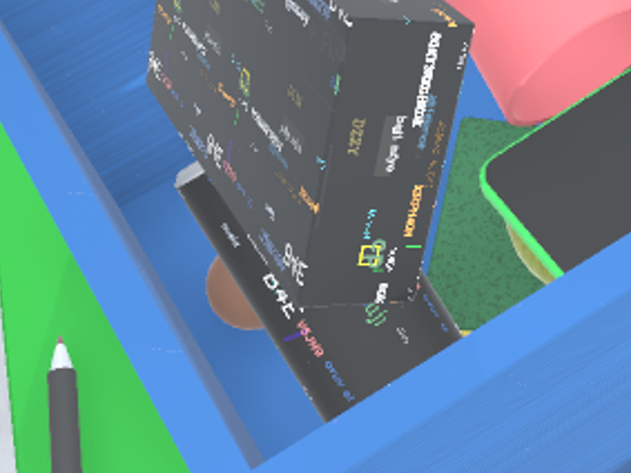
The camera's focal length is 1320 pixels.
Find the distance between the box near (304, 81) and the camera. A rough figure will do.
37 centimetres.
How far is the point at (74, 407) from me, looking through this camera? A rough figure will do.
61 centimetres.
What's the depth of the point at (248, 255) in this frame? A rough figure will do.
51 centimetres.
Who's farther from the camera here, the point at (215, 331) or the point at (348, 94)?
The point at (215, 331).
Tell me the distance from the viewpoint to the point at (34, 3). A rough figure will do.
52 centimetres.
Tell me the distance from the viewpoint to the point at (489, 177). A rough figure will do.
49 centimetres.
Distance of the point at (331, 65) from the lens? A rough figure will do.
35 centimetres.
